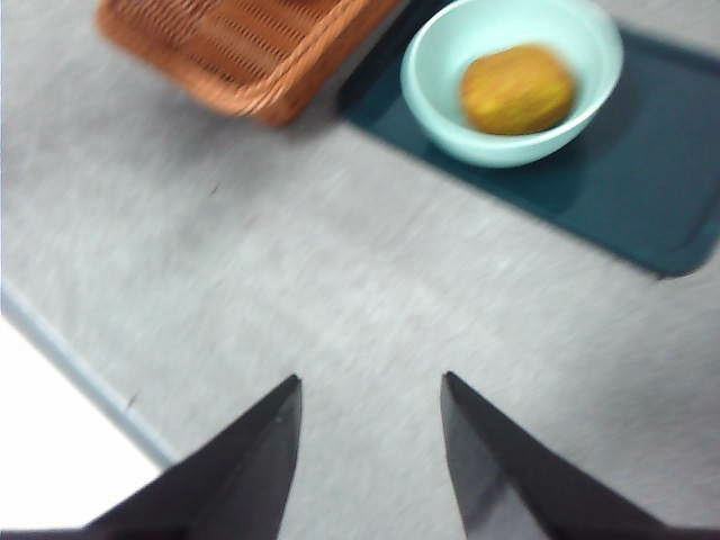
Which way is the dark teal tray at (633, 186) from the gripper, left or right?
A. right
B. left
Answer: A. right
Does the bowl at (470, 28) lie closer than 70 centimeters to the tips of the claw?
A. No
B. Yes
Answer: B. Yes
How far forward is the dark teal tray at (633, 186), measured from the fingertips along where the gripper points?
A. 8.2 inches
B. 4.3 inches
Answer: A. 8.2 inches
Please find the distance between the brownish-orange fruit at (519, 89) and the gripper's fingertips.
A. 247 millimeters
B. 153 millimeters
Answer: A. 247 millimeters
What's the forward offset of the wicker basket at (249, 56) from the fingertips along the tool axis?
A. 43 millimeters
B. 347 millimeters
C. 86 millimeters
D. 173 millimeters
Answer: B. 347 millimeters
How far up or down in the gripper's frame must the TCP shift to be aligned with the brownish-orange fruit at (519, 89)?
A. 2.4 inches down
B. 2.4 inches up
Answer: B. 2.4 inches up
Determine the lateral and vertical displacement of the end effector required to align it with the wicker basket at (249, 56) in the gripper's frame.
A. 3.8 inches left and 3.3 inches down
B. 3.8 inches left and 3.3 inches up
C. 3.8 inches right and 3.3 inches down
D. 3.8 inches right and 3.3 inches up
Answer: B. 3.8 inches left and 3.3 inches up
